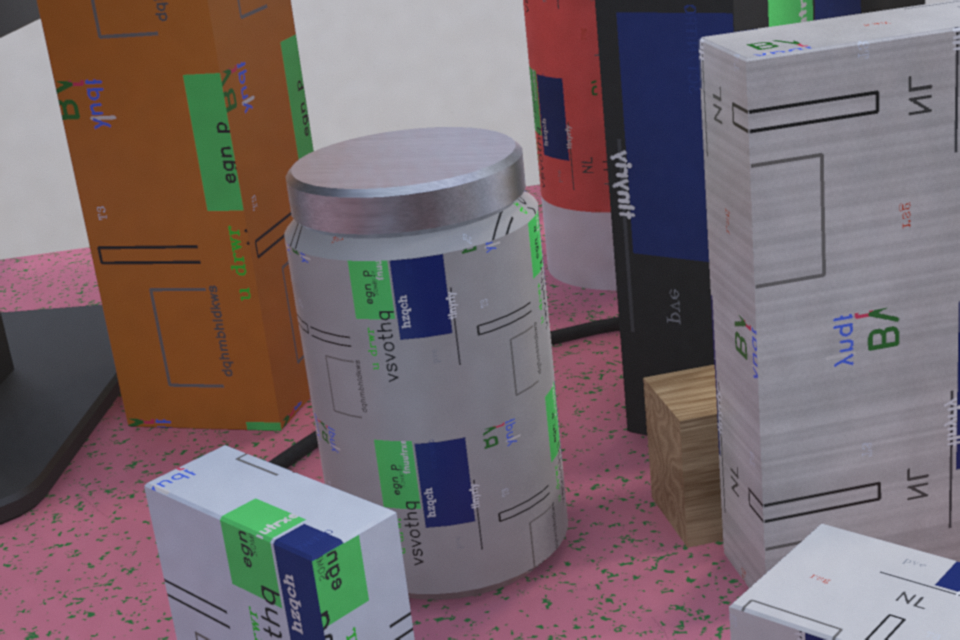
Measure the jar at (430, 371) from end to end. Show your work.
Actual span ≈ 15.0 cm
Endpoints: (400, 130), (458, 597)
Apparent span = √((458 - 400)² + (597 - 130)²) = 471 px
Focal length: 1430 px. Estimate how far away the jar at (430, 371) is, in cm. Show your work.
Distance from the camera = focal length × actual span / apparent span = 1430 × 15.0 / 471 = 45.5 cm
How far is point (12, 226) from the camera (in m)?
2.946
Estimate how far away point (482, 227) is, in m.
0.416
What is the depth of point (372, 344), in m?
0.420
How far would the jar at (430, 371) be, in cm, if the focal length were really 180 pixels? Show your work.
Distance from the camera = focal length × actual span / apparent span = 180 × 15.0 / 471 = 5.7 cm
